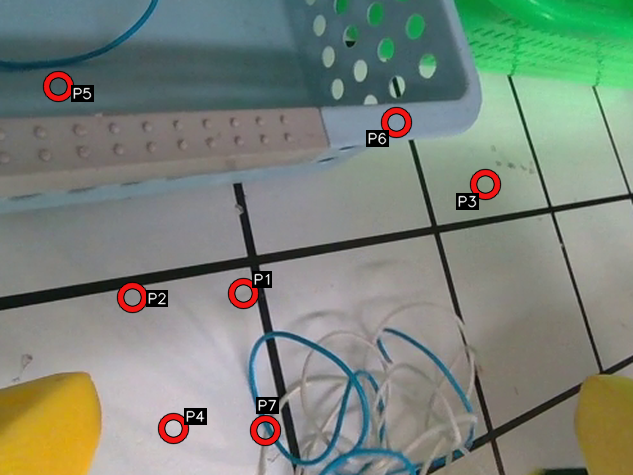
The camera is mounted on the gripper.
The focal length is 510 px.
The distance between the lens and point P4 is 17.1 cm.
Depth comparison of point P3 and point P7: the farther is point P3.
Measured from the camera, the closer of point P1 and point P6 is point P6.
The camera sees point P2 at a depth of 17.4 cm.
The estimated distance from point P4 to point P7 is 3.3 cm.
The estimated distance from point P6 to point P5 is 11.8 cm.
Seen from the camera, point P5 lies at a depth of 17.3 cm.
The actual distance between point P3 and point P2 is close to 19.5 cm.
